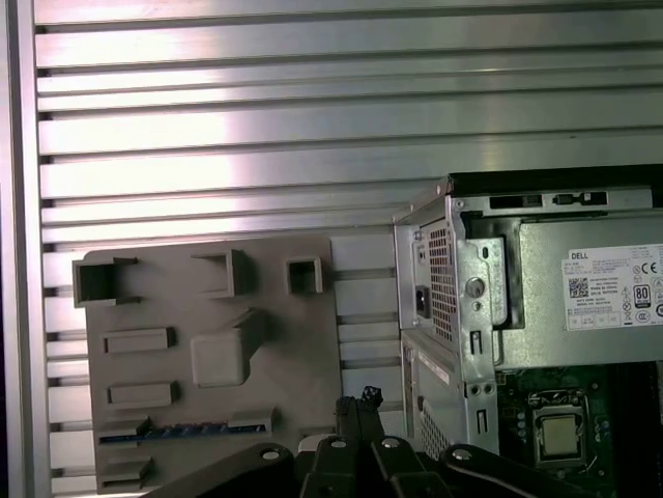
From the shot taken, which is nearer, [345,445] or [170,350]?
[345,445]

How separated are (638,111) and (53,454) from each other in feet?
2.025

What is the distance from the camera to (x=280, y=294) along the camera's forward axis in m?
0.361

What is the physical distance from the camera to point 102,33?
14.69 inches

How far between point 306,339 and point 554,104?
1.031 feet

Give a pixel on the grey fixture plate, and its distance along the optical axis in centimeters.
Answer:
(208, 311), 35.8 centimeters

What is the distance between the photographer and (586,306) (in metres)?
0.213

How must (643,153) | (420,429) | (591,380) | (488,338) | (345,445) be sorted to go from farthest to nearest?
(643,153) > (591,380) > (420,429) > (488,338) > (345,445)

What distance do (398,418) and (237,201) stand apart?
0.792ft

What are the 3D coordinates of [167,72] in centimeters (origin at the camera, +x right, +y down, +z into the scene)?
(-14.9, -16.7, 37.2)

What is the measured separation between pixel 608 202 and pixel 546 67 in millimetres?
236

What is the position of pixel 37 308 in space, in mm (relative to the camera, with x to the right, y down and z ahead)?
(-261, 48, 362)

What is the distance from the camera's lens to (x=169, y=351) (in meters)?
0.357

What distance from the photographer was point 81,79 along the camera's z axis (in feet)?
1.220

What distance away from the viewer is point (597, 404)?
1.155 ft

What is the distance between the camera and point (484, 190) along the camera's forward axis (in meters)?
0.202

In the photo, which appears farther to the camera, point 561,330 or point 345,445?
point 561,330

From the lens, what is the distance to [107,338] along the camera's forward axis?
1.138 ft
